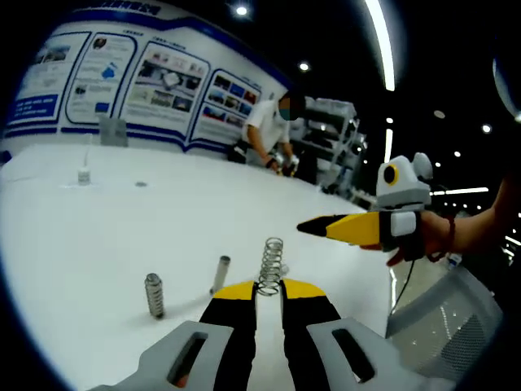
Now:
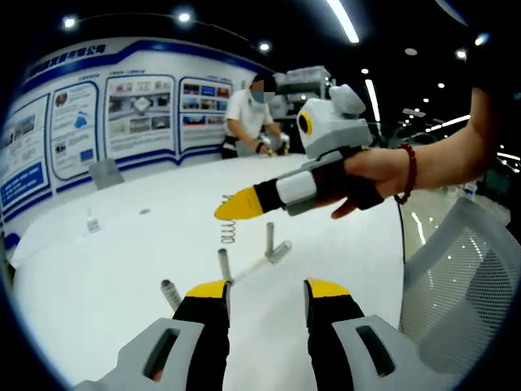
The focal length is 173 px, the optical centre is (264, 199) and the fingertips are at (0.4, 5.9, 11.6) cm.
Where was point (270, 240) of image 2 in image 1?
[268, 260]
